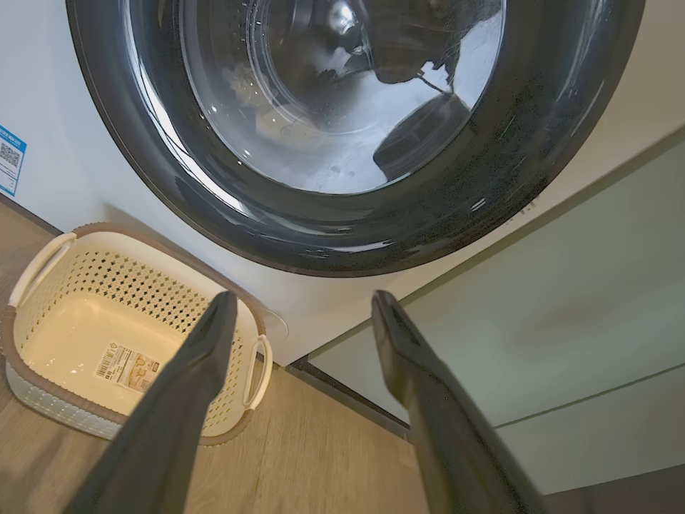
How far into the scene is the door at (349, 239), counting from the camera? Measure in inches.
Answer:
16.5 inches
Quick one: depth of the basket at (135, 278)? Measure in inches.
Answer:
19.7 inches
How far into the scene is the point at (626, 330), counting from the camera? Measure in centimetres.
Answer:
54.2 centimetres
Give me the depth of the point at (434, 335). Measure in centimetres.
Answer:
57.7 centimetres
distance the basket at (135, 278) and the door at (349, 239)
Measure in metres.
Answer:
0.337 metres
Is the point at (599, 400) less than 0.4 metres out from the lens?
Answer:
no
